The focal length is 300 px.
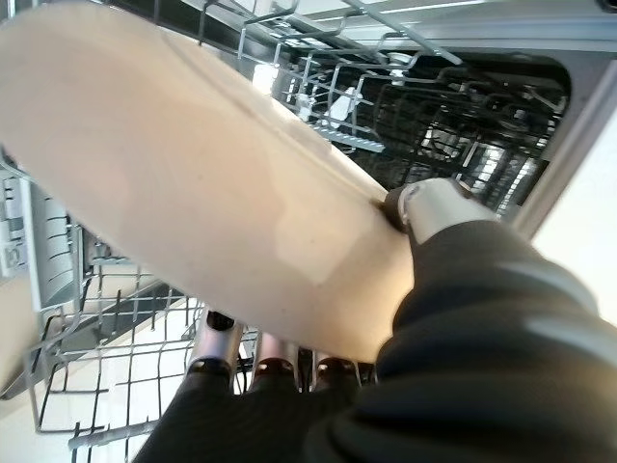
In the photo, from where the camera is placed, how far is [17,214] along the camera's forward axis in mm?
246

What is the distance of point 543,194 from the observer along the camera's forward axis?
176 mm

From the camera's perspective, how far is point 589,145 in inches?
6.28

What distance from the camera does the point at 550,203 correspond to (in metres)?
0.173

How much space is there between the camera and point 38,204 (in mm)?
248

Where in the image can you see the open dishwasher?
(454,107)

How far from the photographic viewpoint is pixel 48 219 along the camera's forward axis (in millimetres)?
259
